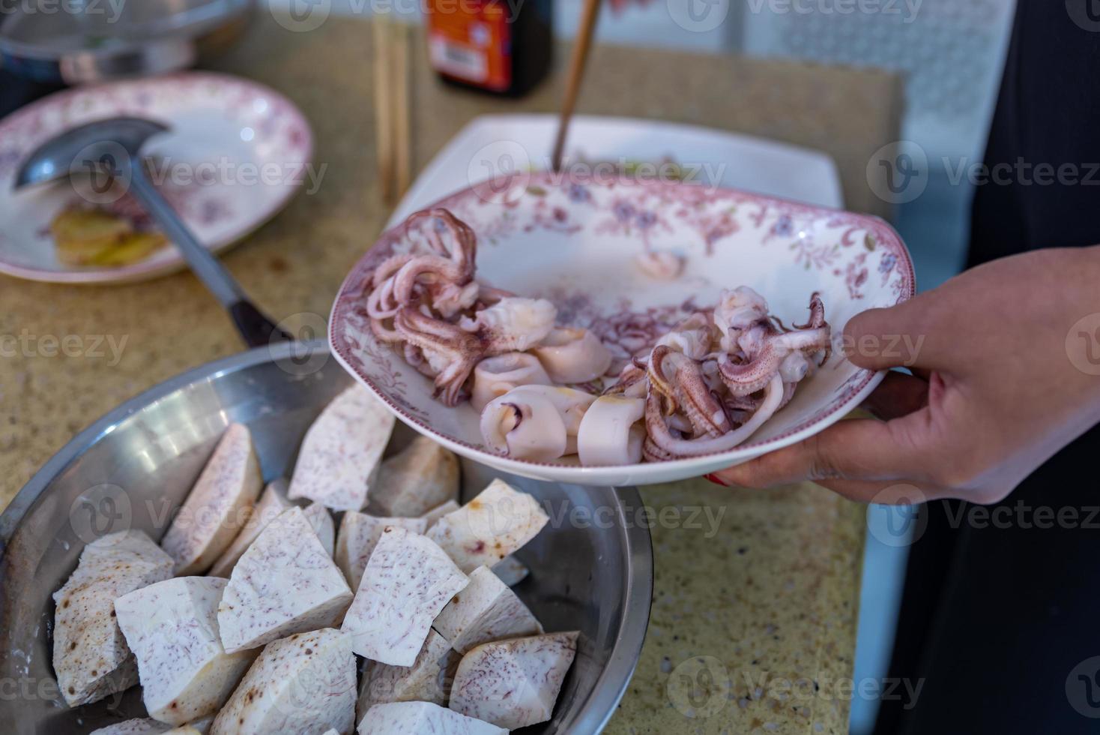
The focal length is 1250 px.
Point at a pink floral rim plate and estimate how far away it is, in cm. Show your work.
Position in the image: (637, 306)
Edges: (329, 324), (910, 271)
Apparent size = √((910 − 329)² + (324 − 271)²) = 583 px
True size ≈ 22.8 cm
Distance = focal length × true size / apparent size = 1250 × 22.8 / 583 = 48.9 cm
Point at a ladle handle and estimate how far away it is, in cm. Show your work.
Position in the image: (204, 264)
Edges: (130, 165), (268, 343)
Apparent size = √((268 − 130)² + (343 − 165)²) = 225 px
True size ≈ 9.6 cm
Distance = focal length × true size / apparent size = 1250 × 9.6 / 225 = 53.3 cm
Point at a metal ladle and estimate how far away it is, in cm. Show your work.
Position in the image: (129, 169)
Edges: (67, 131), (289, 338)
Apparent size = √((289 − 67)² + (338 − 131)²) = 304 px
True size ≈ 14.5 cm
Distance = focal length × true size / apparent size = 1250 × 14.5 / 304 = 59.6 cm
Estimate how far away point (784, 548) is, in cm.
47.4
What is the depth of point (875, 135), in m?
0.685
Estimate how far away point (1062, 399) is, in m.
0.376
